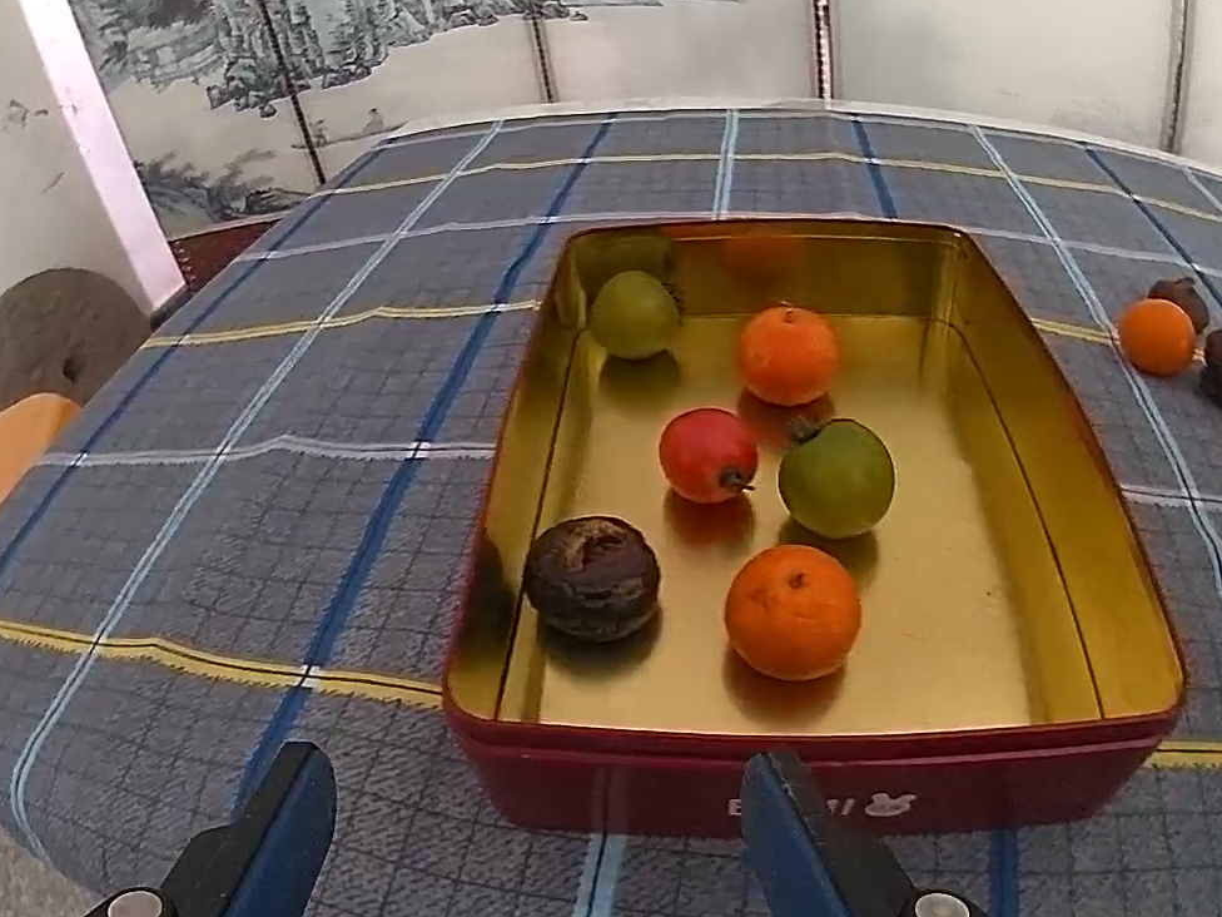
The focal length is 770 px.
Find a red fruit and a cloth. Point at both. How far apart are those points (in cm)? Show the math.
Red fruit: at (708, 455), depth ≈ 23.6 cm
Cloth: at (228, 568), depth ≈ 28.0 cm
Gap across the image ≈ 17.6 cm
Depth gap = 28.0 - 23.6 = 4.4 cm
Straight-line distance = √(gap across the image² + depth gap²) = √(17.6² + 4.4²) = 18.1 cm
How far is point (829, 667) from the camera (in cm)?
19.1
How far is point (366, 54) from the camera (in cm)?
113.5
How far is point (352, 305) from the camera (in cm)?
41.2
